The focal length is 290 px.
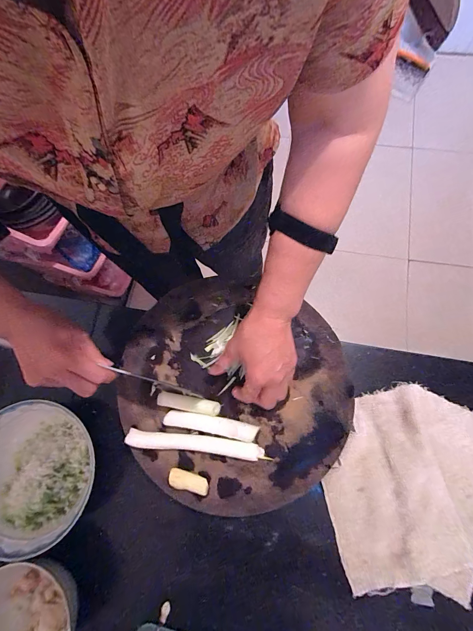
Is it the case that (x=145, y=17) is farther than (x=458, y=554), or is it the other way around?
(x=458, y=554)

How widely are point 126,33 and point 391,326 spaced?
137.1 centimetres

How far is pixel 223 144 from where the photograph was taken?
23.2 cm

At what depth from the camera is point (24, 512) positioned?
1.374 feet

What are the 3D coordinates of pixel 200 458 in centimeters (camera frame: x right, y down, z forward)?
(-5.4, 21.3, 44.4)

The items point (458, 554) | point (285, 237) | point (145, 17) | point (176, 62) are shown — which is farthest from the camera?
point (458, 554)

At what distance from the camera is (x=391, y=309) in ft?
4.306

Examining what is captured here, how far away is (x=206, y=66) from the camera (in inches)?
7.17

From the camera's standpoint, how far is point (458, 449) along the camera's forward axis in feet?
1.480

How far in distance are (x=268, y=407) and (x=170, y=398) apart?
150 millimetres

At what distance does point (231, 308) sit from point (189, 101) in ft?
1.067

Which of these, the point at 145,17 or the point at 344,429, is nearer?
the point at 145,17

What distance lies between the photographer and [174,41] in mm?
165

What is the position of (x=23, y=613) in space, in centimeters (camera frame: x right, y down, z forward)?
(-30.3, 42.3, 42.4)

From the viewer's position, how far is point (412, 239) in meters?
1.347

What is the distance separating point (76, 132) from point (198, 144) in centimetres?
8.6

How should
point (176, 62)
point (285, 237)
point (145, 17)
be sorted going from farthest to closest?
point (285, 237) > point (176, 62) > point (145, 17)

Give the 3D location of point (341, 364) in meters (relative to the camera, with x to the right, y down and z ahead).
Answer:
(0.163, 0.076, 0.461)

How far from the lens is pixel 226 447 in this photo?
1.428 ft

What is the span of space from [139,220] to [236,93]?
0.736 ft

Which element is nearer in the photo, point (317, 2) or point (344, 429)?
point (317, 2)

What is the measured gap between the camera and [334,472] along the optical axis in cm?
44.3

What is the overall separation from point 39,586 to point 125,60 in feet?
2.135
